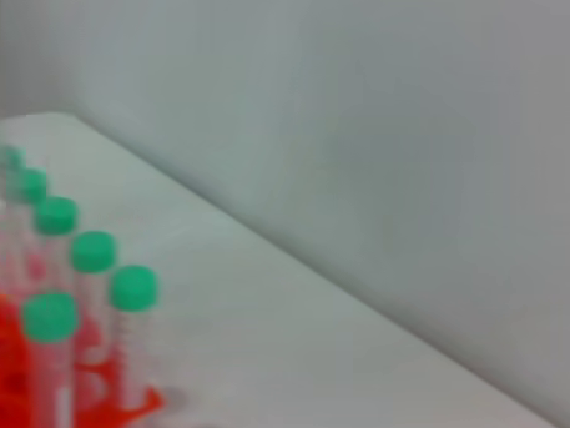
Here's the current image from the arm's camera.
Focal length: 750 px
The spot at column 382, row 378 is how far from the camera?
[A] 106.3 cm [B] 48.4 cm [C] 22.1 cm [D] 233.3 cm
[B] 48.4 cm

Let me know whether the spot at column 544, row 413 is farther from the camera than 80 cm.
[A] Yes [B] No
[B] No

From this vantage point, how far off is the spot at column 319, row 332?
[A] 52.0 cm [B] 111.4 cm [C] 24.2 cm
[A] 52.0 cm

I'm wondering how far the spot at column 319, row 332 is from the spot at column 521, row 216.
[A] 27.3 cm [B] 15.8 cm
[B] 15.8 cm

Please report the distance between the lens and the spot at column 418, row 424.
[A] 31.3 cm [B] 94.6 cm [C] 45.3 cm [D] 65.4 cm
[C] 45.3 cm

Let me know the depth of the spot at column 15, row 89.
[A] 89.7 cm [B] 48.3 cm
[A] 89.7 cm

